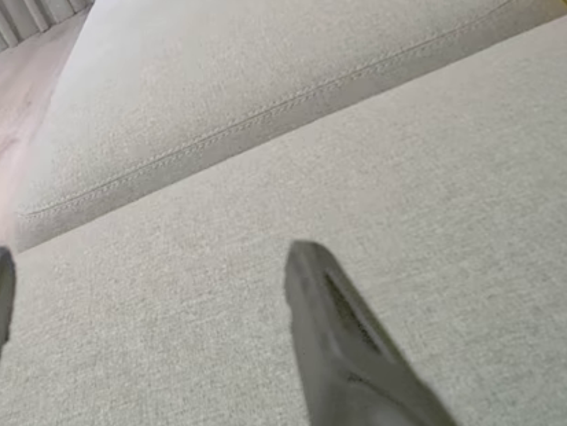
Can you tell if point [213, 411] is more than 20 cm away from the camera? (Y/N)

Y

Which is at less depth: point [310, 149] or point [257, 125]?

Point [310, 149]

Is it point [0, 105] or point [84, 246] that's farther from the camera?

Point [0, 105]

What's the distance from my viewpoint to point [168, 197]?

44.6 cm

Find the distance between point [549, 396] and the camera.

22.4 cm

Straight-line distance, point [0, 105] to point [257, 125]?

219.0 cm

What distance separates point [168, 197] from point [549, 396]?

27.9 cm

